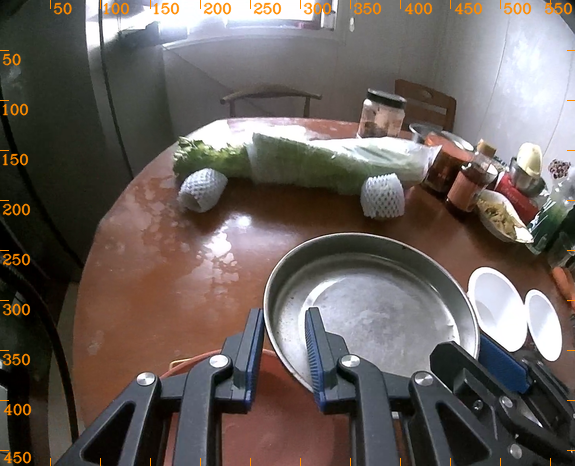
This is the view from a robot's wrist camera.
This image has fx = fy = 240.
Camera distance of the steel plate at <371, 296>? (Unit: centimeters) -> It's about 15.6 cm away.
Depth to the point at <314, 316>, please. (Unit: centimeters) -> About 11.2 cm.
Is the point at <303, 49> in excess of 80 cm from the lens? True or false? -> True.
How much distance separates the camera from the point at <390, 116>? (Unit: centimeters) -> The depth is 45.0 cm.
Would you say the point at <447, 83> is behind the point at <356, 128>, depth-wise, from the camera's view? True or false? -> True.
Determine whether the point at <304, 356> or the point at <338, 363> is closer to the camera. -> The nearer one is the point at <338, 363>.
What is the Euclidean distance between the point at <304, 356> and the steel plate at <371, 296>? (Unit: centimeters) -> My estimate is 6.4 cm.
